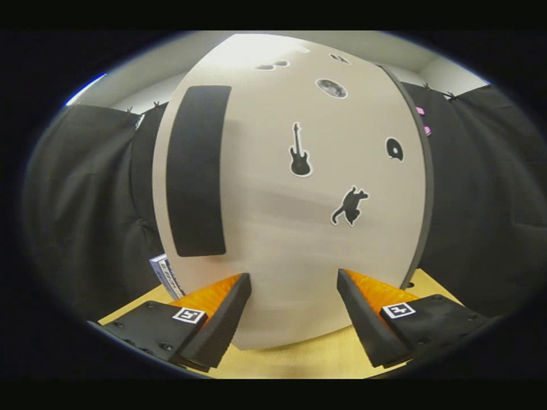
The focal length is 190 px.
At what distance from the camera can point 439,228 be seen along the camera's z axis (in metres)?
0.659

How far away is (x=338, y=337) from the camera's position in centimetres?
33.1

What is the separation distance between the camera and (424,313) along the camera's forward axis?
2.06 inches

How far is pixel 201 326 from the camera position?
0.068m

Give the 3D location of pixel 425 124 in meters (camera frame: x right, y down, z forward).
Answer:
(0.766, -0.495, 0.632)

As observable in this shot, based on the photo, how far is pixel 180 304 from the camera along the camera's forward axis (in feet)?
0.290

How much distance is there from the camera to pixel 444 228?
2.120 feet

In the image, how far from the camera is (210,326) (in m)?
0.070

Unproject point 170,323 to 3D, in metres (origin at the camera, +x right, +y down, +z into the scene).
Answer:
(-0.051, 0.063, 0.061)

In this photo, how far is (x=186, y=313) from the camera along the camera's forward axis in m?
0.073

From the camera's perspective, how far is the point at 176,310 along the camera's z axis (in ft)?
0.243
